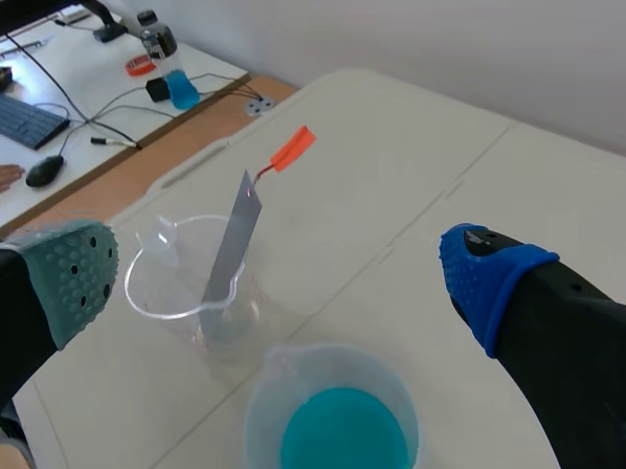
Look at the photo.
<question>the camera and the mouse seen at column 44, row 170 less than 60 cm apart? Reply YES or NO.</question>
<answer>NO</answer>
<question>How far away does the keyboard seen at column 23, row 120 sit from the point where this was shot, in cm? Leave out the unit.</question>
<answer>110.7</answer>
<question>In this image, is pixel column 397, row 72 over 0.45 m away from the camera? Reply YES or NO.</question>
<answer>YES</answer>
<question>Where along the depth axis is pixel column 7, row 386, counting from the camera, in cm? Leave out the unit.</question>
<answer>8.2</answer>
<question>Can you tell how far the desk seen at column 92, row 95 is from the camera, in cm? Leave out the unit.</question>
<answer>114.9</answer>
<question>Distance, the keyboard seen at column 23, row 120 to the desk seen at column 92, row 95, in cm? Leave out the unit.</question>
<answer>19.1</answer>
